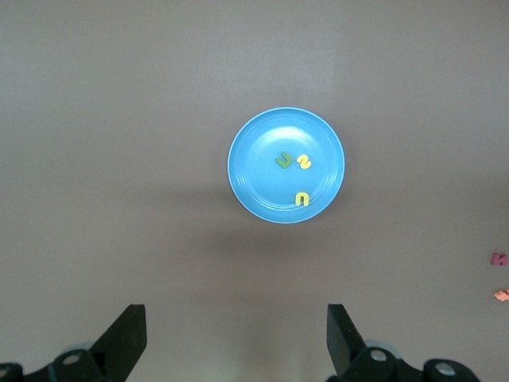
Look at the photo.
* **the blue plate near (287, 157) from fingertips, gripper axes (cm):** right by 6.2, up by 9.4, forward by 38.0
